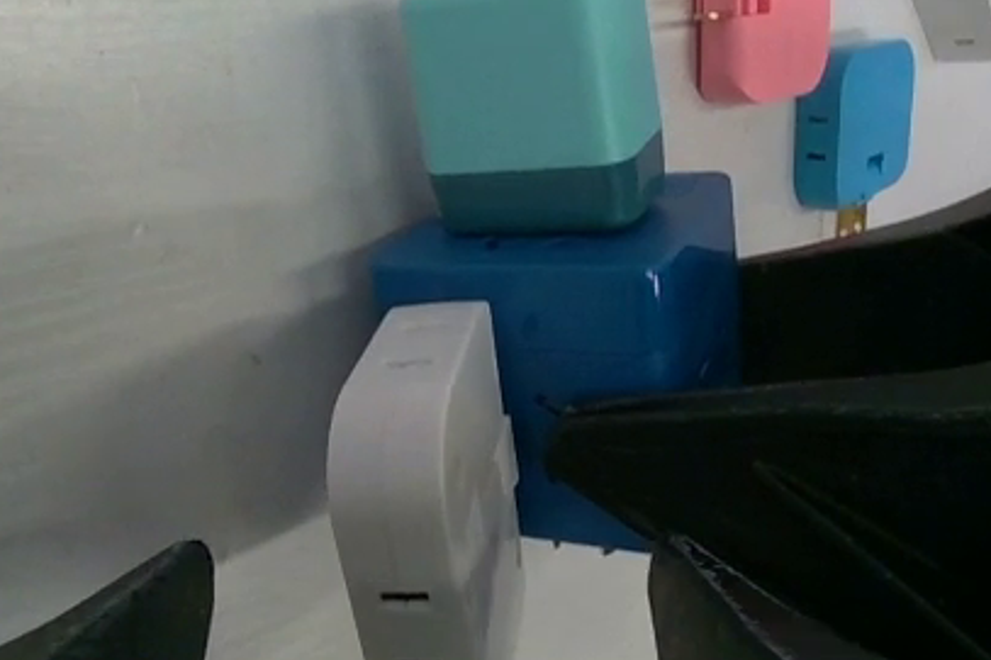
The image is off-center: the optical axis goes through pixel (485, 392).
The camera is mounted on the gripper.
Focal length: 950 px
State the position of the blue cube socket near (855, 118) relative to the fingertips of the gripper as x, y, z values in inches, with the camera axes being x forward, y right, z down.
(7.0, 5.4, -4.7)
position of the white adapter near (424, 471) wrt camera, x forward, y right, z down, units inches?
(5.3, -0.3, 0.4)
